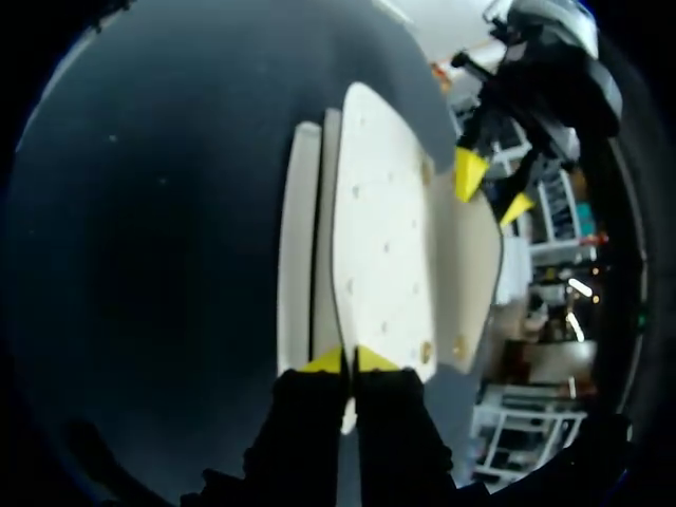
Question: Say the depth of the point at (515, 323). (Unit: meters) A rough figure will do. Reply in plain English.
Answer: The point at (515, 323) has a depth from the camera of 3.25 meters.

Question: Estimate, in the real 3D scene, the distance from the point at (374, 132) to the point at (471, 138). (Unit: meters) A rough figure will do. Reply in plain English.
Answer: The distance of the point at (374, 132) from the point at (471, 138) is about 0.07 meters.

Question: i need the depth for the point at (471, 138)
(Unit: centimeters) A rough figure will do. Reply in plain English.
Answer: Seen from the camera, the point at (471, 138) lies at a depth of 13 centimeters.

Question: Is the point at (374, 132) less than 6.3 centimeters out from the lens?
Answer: no

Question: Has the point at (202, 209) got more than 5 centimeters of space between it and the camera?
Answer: yes

